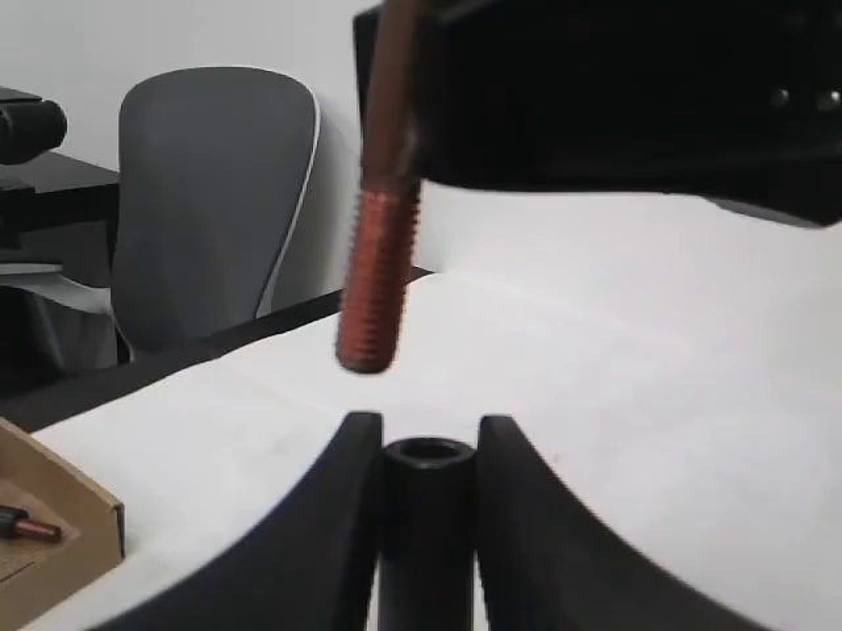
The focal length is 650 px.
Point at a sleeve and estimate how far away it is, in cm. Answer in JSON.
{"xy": [428, 514], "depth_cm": 10.5}
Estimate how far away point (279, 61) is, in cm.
103.6
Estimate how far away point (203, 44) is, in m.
1.133
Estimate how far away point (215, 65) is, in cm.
113.1
